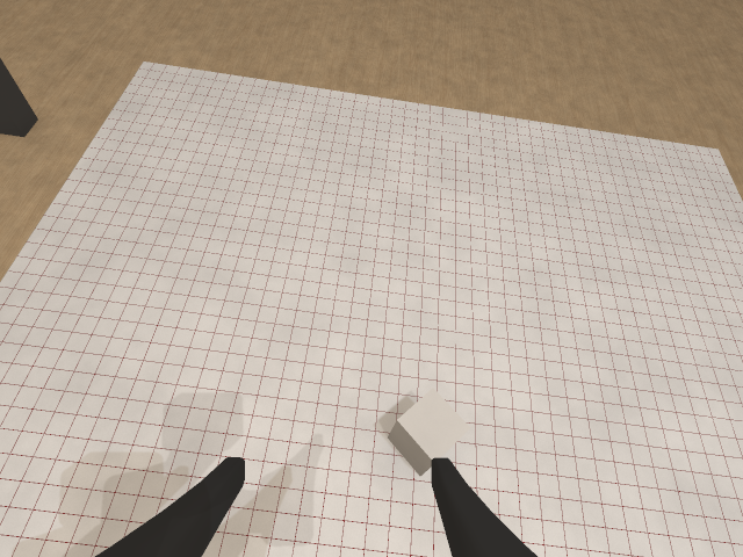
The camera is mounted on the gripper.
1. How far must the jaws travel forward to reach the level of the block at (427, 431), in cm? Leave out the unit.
17.8
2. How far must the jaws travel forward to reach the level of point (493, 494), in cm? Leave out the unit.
20.9
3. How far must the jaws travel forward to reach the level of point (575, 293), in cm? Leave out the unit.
32.1
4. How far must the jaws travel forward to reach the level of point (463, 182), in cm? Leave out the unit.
39.1
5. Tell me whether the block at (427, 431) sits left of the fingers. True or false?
False.
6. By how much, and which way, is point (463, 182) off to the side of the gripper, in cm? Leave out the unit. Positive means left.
-12.1
